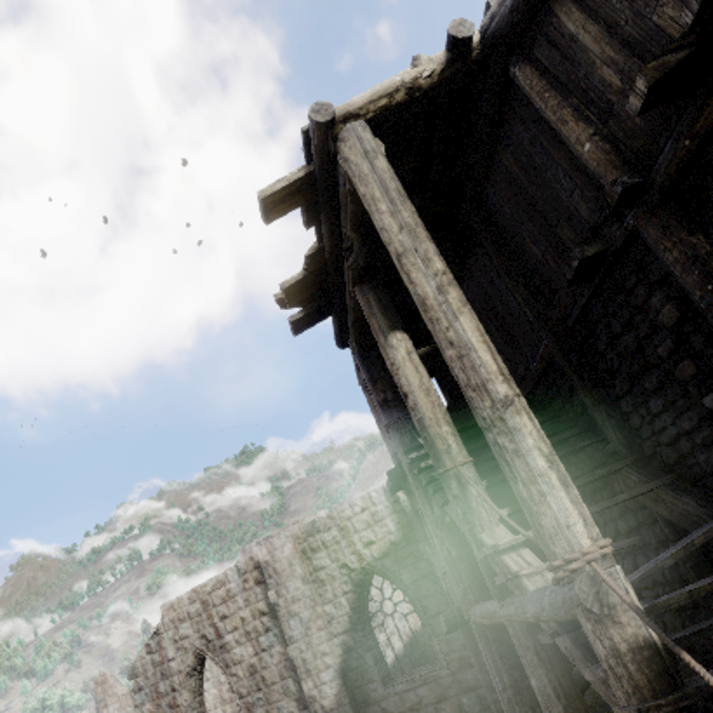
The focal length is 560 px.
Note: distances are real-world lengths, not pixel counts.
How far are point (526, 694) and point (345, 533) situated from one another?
8.81m

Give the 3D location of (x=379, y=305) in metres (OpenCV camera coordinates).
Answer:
(0.28, -0.68, 8.10)

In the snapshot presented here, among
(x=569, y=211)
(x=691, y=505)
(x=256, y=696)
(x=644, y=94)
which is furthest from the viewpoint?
(x=256, y=696)

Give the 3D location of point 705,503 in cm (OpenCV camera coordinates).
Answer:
(346, 152, 587)

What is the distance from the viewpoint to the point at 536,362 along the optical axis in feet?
28.7

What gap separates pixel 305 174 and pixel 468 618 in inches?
264

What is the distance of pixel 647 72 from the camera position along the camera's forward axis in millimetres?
4363

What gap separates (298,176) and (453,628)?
7.61 meters

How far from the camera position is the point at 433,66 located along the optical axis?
693cm

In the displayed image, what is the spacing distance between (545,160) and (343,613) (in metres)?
12.9

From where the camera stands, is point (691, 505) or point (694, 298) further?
point (691, 505)

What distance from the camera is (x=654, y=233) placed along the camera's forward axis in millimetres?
5508

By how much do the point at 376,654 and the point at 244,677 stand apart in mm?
4502

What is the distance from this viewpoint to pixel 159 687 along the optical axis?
17.1m

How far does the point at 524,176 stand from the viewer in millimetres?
7486

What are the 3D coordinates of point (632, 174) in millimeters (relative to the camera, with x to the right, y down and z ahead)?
(2355, -1535, 5362)

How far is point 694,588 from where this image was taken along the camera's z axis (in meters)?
4.46

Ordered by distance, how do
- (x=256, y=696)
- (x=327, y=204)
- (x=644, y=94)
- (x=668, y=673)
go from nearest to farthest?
(x=668, y=673) → (x=644, y=94) → (x=327, y=204) → (x=256, y=696)

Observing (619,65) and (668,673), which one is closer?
(668,673)

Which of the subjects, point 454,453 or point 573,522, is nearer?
point 573,522

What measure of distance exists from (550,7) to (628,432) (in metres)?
4.61

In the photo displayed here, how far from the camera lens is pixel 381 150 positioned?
6492 mm

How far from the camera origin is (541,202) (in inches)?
288
